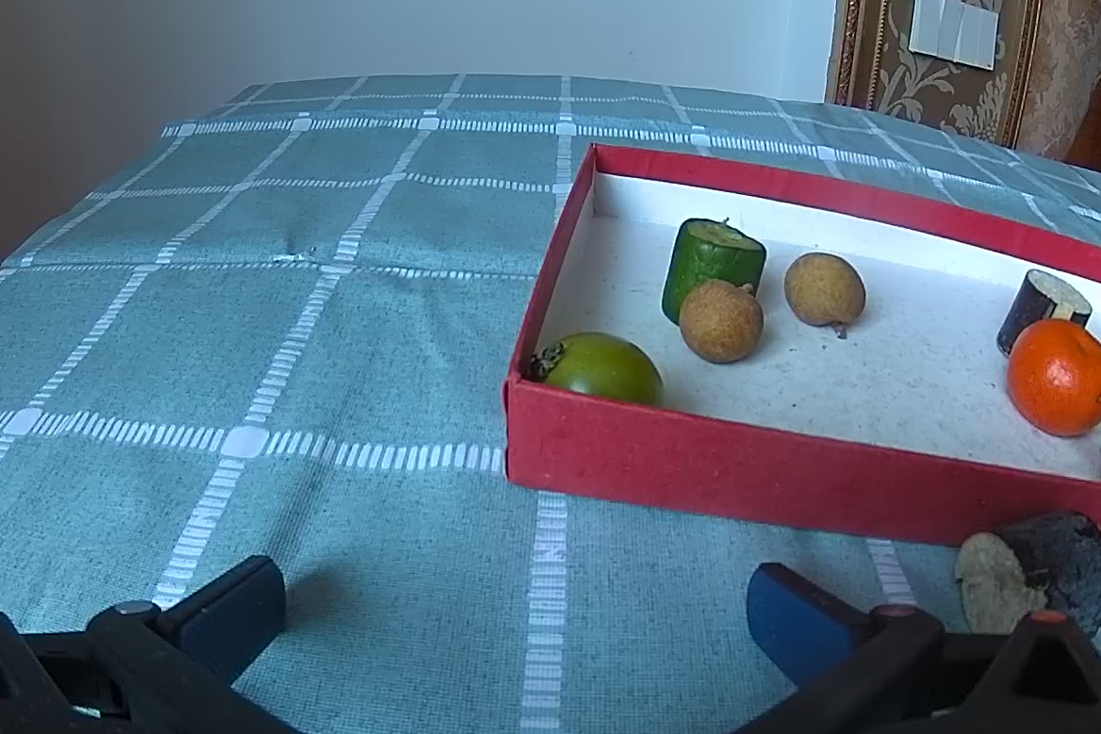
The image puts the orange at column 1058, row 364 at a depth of 18.8 cm.
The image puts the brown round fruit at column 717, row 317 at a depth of 21.1 cm.
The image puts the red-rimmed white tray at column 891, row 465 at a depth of 14.7 cm.
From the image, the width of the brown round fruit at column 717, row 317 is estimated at 2.7 cm.
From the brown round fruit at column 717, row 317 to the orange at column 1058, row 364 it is 12.6 cm.
